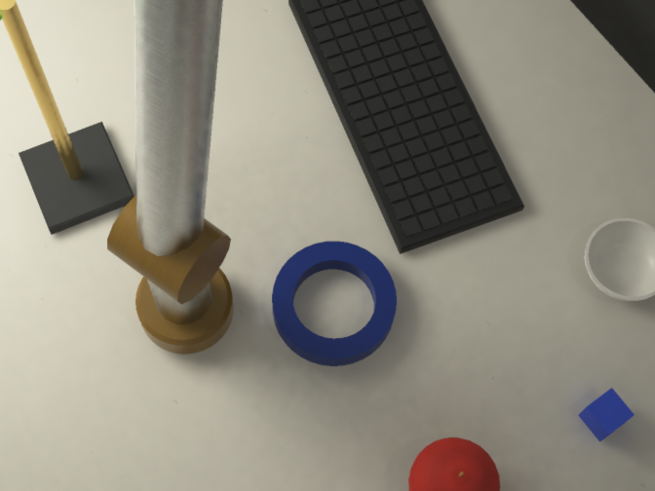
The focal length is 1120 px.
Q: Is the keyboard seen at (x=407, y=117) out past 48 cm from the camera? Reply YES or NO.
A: YES.
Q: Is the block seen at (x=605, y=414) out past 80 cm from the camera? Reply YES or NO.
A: YES.
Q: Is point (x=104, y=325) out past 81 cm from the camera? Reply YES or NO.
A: YES.
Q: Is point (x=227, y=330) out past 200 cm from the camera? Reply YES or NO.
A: NO.
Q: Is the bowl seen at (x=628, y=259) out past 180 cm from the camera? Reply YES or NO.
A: NO.
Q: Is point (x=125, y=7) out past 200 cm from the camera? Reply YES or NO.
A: NO.
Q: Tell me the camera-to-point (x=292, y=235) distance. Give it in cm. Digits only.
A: 107.3
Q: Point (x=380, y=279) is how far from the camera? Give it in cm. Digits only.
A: 103.4
